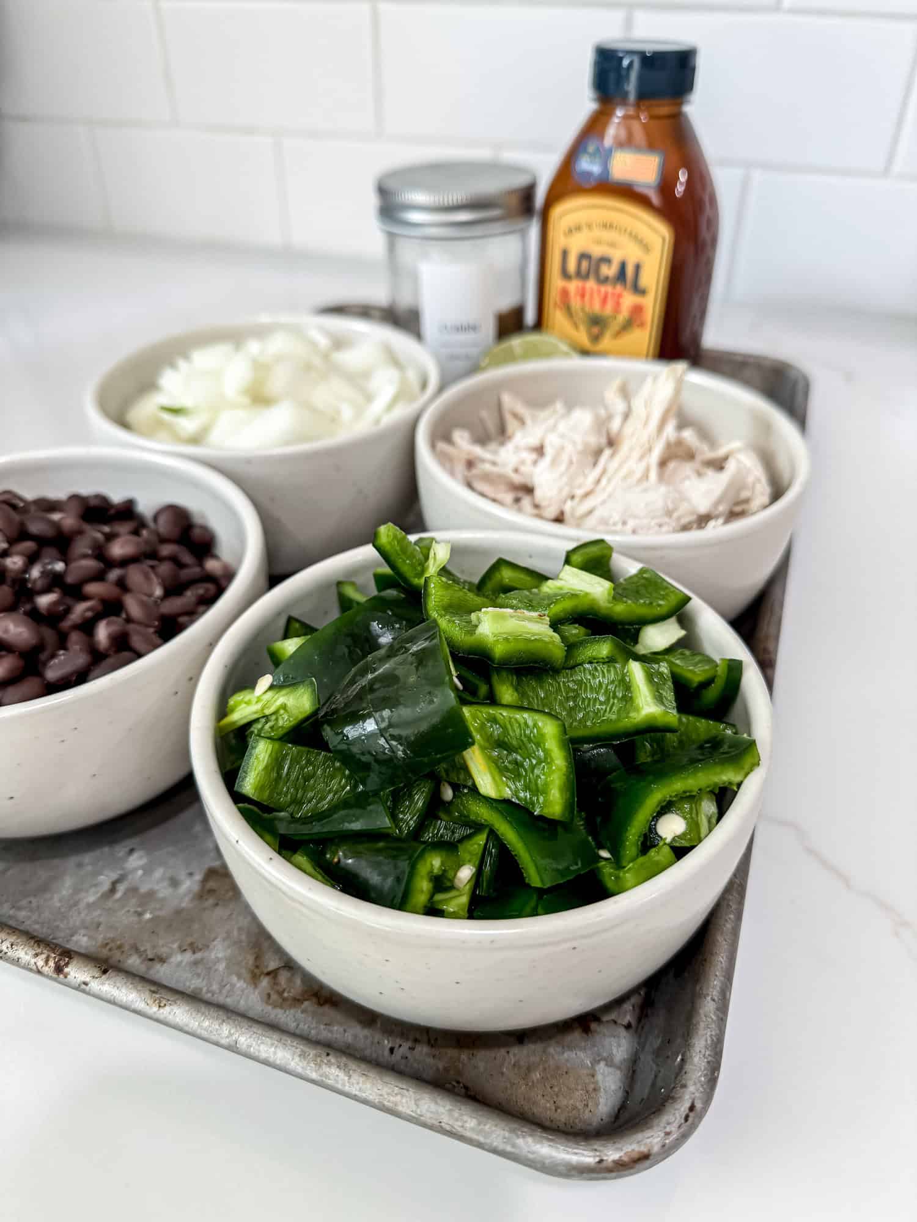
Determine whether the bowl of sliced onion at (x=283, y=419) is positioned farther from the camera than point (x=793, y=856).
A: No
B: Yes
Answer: B
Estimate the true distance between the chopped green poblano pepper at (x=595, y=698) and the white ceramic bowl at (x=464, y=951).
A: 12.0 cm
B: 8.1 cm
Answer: B
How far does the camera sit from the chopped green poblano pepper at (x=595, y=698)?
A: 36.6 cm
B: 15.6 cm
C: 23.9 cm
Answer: A
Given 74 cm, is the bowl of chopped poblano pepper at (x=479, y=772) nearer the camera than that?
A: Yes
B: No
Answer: A
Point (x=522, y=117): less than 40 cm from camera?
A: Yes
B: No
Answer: B
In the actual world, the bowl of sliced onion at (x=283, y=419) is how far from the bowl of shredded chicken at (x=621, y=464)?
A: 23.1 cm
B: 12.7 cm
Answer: B
